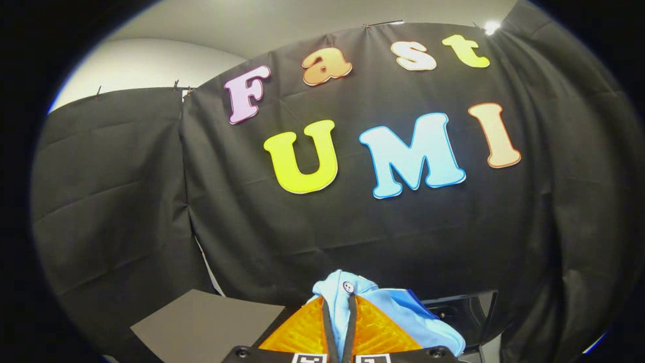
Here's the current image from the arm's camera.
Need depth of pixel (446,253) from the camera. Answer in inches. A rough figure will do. The depth of pixel (446,253) is 27 in.
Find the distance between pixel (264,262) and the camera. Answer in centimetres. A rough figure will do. The z-distance from the camera to pixel (264,262) is 89 cm.
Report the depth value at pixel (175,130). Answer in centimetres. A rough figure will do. The camera sees pixel (175,130) at a depth of 92 cm.
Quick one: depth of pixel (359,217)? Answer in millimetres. From the viewpoint of this photo, pixel (359,217) is 814 mm away.
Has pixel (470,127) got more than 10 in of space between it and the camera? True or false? True.
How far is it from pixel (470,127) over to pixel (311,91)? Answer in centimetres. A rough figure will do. Taking depth into account, pixel (470,127) and pixel (311,91) are 69 cm apart.
